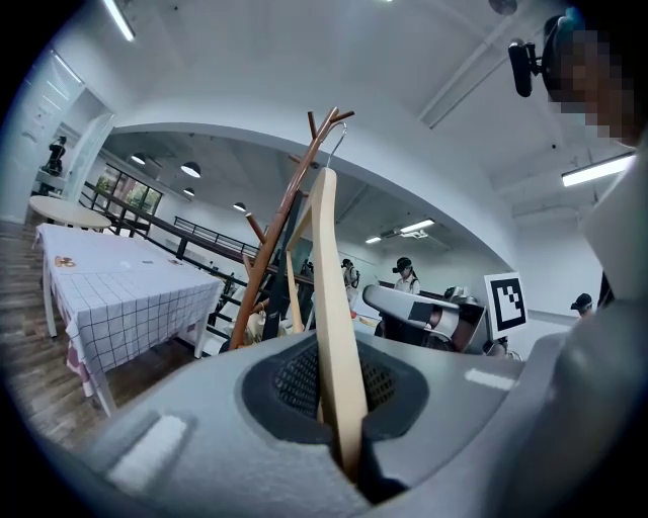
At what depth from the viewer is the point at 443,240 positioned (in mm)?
3514

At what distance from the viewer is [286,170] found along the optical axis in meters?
3.892

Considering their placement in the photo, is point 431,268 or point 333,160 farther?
point 431,268

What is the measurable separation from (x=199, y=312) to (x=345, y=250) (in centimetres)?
551.8

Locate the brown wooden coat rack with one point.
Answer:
[275,228]

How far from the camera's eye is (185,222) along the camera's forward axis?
510.8cm

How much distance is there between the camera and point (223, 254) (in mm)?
1180

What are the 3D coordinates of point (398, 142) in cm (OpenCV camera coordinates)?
(83.3, -131.0, 141.6)

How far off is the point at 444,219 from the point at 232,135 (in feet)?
8.535

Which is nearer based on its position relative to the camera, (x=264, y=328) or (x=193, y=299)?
(x=264, y=328)

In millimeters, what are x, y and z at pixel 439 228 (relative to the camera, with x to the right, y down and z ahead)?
(2845, -695, 3264)

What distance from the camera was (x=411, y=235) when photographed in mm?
3792

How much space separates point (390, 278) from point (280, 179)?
5312 mm

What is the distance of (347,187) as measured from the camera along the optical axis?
150.19 inches

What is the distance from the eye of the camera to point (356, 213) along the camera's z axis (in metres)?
4.924

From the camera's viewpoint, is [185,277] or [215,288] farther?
[215,288]

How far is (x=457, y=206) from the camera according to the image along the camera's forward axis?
1.473 m

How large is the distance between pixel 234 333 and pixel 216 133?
209.6 cm
